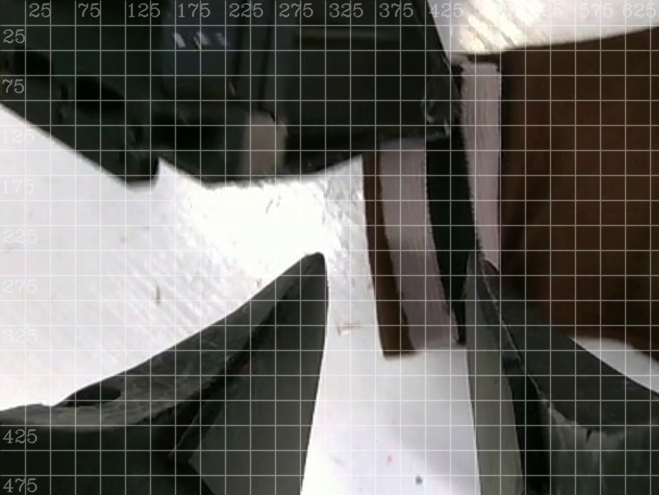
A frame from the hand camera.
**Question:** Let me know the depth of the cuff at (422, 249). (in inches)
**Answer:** 7.2 in

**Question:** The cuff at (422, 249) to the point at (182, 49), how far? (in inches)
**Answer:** 4.3 in

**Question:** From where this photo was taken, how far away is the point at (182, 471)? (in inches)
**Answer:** 2.7 in

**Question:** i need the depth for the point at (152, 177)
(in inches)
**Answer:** 4.1 in

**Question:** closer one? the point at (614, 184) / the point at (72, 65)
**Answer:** the point at (72, 65)

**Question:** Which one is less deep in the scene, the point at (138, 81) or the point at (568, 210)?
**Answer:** the point at (138, 81)

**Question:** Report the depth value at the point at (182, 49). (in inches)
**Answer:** 3.3 in

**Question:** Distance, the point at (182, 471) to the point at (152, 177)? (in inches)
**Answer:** 2.0 in

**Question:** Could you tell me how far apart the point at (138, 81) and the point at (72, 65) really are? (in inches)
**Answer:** 0.7 in

